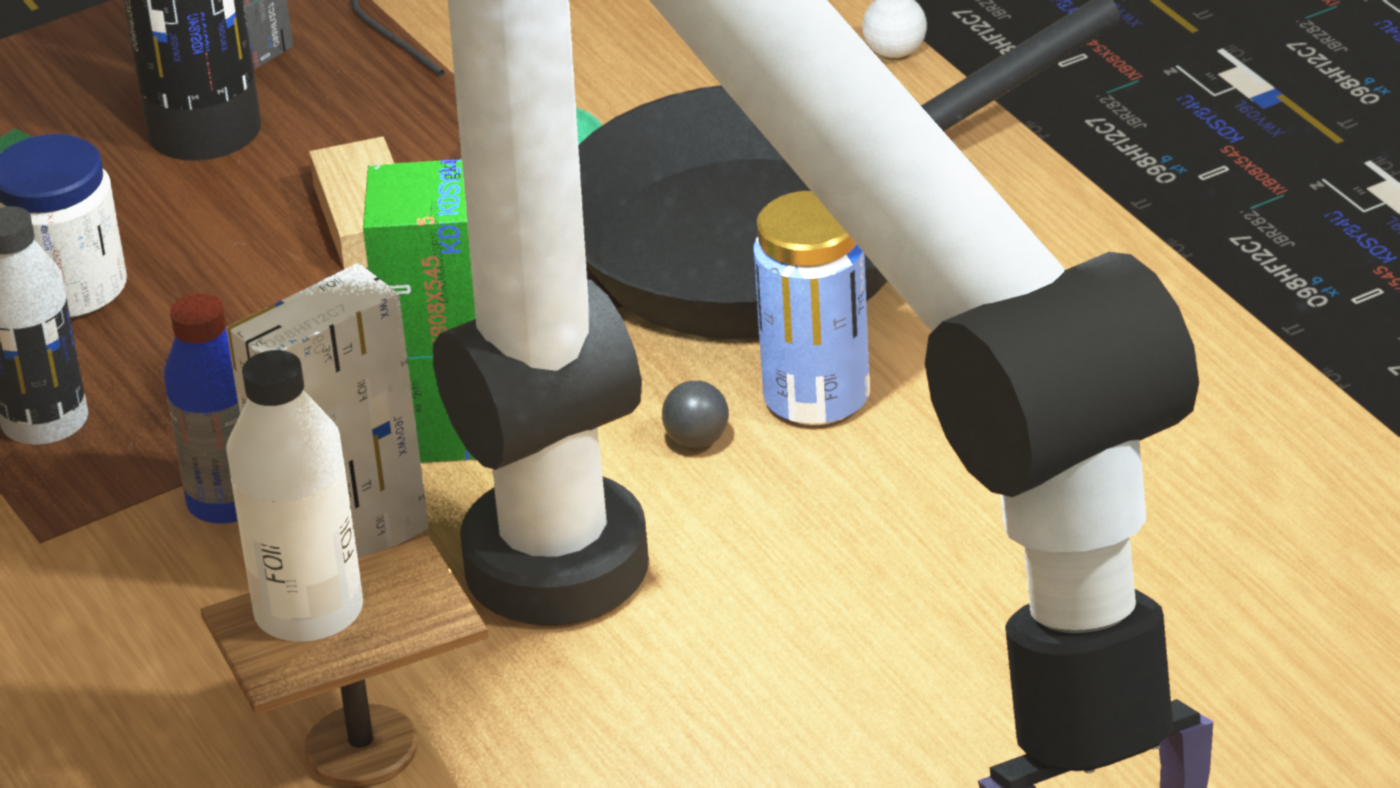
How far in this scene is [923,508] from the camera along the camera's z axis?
2.309 m

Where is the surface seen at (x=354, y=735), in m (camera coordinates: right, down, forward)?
(-0.185, 0.183, 2.157)

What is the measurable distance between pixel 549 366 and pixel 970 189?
18.60 inches

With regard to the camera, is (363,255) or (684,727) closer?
(684,727)

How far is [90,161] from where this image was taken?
2469 mm

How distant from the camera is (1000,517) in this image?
7.541 feet

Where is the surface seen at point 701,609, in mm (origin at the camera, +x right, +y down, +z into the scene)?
(1, 120, 2249)

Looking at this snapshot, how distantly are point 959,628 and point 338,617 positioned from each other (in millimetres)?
354

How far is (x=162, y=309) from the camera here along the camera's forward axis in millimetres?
2507

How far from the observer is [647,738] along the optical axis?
216.7 centimetres

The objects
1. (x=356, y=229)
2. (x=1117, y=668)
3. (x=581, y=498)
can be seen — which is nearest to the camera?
(x=1117, y=668)

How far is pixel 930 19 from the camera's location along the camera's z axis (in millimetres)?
4168

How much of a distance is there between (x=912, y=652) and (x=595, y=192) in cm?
46.6

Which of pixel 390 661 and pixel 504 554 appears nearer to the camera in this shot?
pixel 390 661

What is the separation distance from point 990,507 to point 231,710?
449 mm

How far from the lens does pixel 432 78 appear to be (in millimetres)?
2700

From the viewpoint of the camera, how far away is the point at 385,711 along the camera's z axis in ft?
7.167
